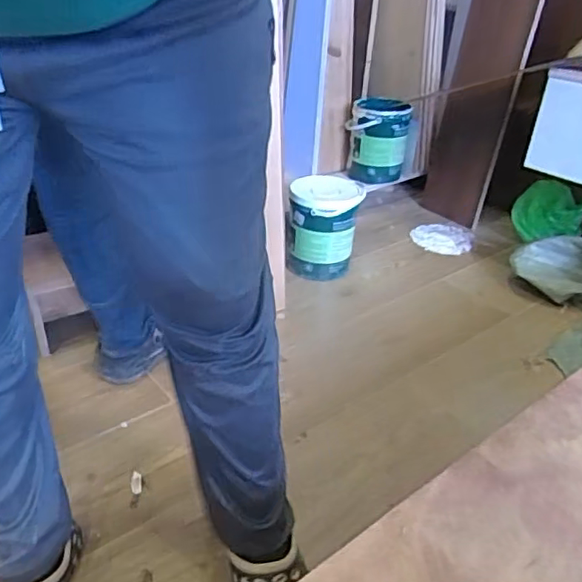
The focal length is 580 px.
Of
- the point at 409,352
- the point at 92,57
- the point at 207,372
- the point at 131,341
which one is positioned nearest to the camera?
the point at 92,57

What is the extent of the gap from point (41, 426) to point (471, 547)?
0.492m

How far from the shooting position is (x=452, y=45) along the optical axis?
183.6 cm

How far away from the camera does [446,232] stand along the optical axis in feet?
5.961

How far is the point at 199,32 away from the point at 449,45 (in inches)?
63.07

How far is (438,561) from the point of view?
1.830 ft

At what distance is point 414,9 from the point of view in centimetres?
174.4

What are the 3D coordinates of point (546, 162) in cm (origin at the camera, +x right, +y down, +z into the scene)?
(57.7, -29.4, 138.5)

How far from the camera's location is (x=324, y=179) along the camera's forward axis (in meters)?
1.484

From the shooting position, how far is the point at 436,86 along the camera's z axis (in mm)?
1855

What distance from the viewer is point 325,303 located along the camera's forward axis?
144.5cm

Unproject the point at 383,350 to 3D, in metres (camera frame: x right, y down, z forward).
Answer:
(0.202, 0.132, 1.318)

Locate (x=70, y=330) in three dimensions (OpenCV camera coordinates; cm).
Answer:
(-46.7, 8.3, 119.0)

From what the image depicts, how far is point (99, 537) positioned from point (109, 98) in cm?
64.1

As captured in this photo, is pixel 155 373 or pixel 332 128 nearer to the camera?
pixel 155 373

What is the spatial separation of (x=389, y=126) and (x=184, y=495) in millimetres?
1281

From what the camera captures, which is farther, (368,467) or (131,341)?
(131,341)

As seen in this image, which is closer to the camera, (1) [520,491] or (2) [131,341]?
(1) [520,491]

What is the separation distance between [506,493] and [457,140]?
4.630 feet

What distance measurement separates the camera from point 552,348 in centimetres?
131.6

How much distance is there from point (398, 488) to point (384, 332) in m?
0.517

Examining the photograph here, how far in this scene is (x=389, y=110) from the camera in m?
1.817

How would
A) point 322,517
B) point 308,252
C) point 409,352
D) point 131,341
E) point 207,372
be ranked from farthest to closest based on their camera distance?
point 308,252 > point 409,352 > point 131,341 > point 322,517 > point 207,372
